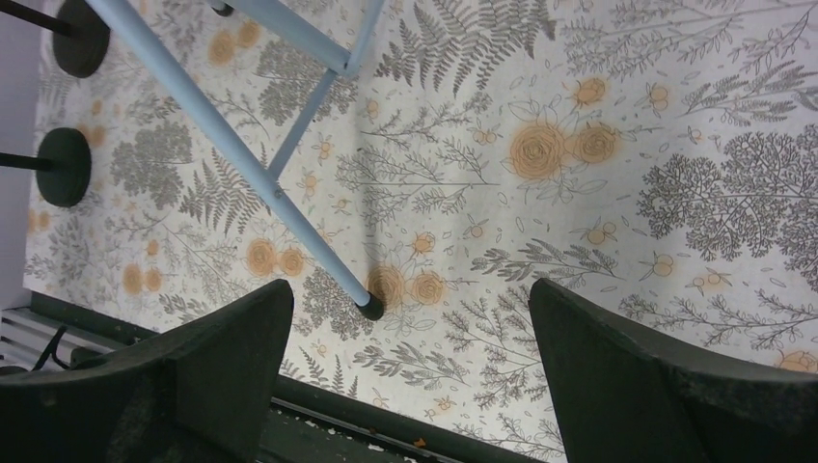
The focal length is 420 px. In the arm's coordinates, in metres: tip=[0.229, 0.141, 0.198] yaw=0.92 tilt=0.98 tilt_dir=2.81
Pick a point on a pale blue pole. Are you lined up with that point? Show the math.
Pale blue pole: at (248, 169)
Spot straight below the gripper: (519, 266)
Offset right in the image ≈ -0.123 m
Offset up in the image ≈ 0.061 m
Image right, in the arm's axes = (cos(yaw), sin(yaw)) = (cos(0.92), sin(0.92)) = (0.606, 0.796)
Image up, in the arm's axes = (-sin(yaw), cos(yaw)) = (-0.796, 0.606)
Move = offset right · image right + offset up · image up = -0.123 · (0.606, 0.796) + 0.061 · (-0.796, 0.606) = (-0.123, -0.061) m
Goal = tip + move = (0.229, 0.141) + (-0.123, -0.061) = (0.106, 0.080) m
Distance to move = √((-0.123)² + (-0.061)²) = 0.137 m
Lined up (within 0.02 m)? 0.137 ≥ 0.02, so no
